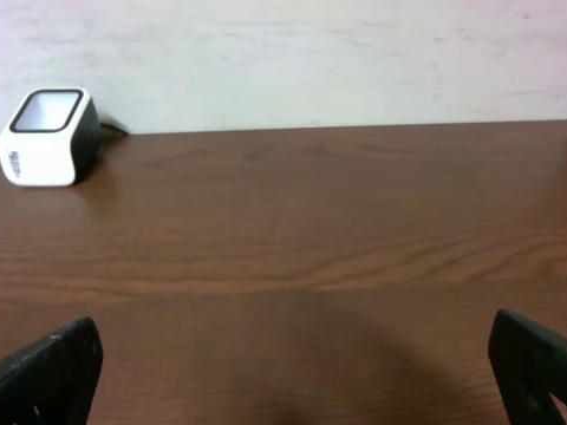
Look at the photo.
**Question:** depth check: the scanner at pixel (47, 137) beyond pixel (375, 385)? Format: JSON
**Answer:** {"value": true}

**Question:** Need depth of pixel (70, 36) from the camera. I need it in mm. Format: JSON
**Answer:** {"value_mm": 519}

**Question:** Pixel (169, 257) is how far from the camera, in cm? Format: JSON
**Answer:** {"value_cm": 36.5}

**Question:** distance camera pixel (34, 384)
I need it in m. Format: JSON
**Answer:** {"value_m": 0.071}

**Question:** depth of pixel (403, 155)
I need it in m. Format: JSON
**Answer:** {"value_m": 0.531}

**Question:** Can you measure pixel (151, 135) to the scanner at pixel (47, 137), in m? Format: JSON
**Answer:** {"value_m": 0.172}

